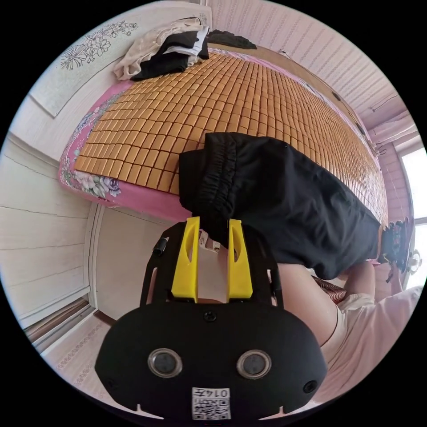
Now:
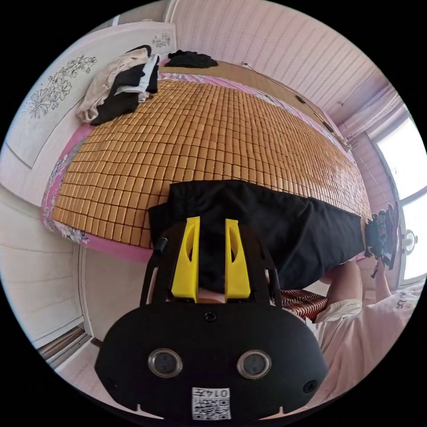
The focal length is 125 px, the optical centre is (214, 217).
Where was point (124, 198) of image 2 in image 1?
[179, 144]
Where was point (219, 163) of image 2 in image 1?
[279, 132]
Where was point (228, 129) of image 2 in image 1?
[282, 105]
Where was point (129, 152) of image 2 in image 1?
[183, 103]
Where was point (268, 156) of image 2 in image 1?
[317, 139]
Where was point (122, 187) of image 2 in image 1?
[175, 133]
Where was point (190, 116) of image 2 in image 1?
[245, 85]
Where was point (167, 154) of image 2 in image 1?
[228, 112]
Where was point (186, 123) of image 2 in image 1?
[242, 90]
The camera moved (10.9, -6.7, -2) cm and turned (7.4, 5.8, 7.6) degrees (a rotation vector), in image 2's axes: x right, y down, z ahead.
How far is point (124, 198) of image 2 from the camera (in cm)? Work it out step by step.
Same point in image 1: (179, 144)
Lens distortion: too large to triangulate
Depth by eye ≈ 27.2 cm
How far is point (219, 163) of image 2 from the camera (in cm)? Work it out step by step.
Same point in image 1: (279, 132)
Lens distortion: too large to triangulate
Depth by eye ≈ 34.6 cm
